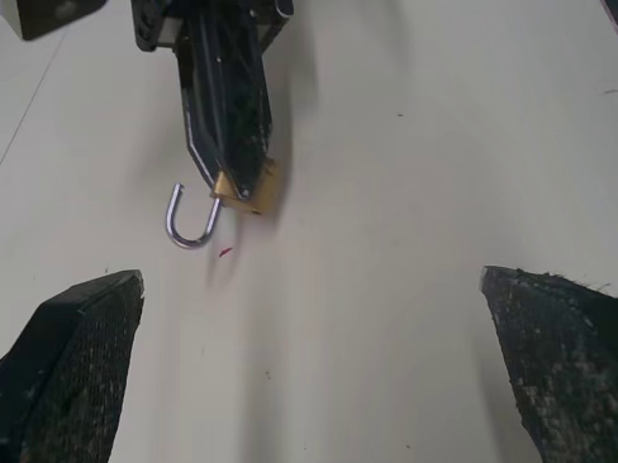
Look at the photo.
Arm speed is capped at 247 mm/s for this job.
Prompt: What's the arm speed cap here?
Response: The arm speed is capped at 247 mm/s.

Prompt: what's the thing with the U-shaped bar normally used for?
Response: Locking things shut

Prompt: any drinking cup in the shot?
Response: No, no cup in view

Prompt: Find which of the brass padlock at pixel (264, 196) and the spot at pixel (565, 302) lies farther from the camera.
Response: The brass padlock at pixel (264, 196) is further.

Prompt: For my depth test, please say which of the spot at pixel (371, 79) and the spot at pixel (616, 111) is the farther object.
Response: The farther one is the spot at pixel (371, 79).

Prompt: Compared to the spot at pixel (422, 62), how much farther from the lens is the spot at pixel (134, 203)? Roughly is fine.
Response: Estimated 0.03 meters.

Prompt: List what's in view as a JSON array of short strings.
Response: ["open padlock with brass body", "black mechanical part at the top", "two dark gripper fingers", "white surface", "small red mark"]

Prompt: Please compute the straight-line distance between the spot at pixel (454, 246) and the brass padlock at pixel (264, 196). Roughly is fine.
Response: Around 0.08 meters, point to point.

